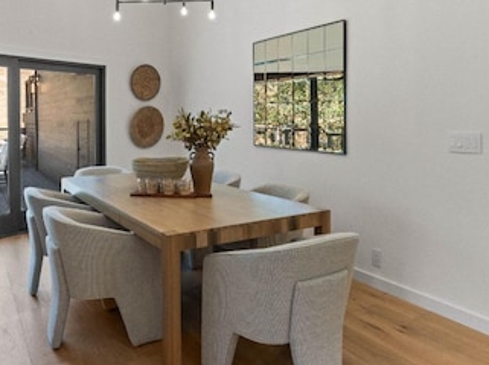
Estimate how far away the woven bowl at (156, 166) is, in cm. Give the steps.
Edges: (132, 167), (187, 167)
Actual size ~ 37.7 cm
Size in pixels = 187 - 132 = 55 px
Focal length ~ 440 px
Distance = focal length * actual size / size in pixels = 440 * 37.7 / 55 = 301.6 cm
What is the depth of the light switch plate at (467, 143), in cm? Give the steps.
Edges: (448, 143), (482, 143)
Actual size ~ 21.4 cm
Size in pixels = 482 - 448 = 34 px
Distance = focal length * actual size / size in pixels = 440 * 21.4 / 34 = 276.9 cm
